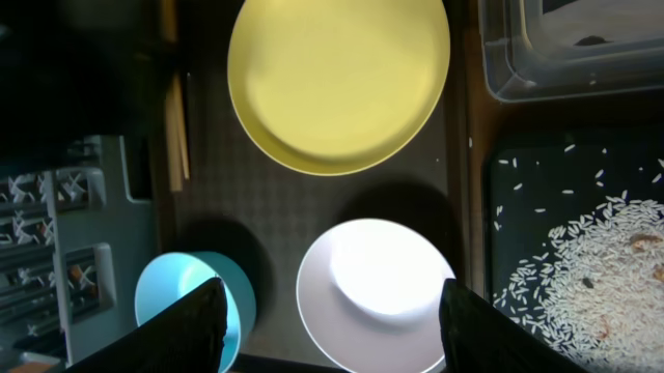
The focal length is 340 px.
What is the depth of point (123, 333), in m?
0.32
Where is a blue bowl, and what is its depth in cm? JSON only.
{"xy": [178, 270], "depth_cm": 33.6}
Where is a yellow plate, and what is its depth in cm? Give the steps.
Pixel: (339, 61)
Endpoints: (229, 87), (442, 87)
Apparent size = 442 − 229 = 213 px
Actual size ≈ 18.0 cm
Depth = focal length × actual size ÷ apparent size = 340 × 18.0 ÷ 213 = 28.7 cm
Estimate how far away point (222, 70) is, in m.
0.32
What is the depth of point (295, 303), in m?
0.31
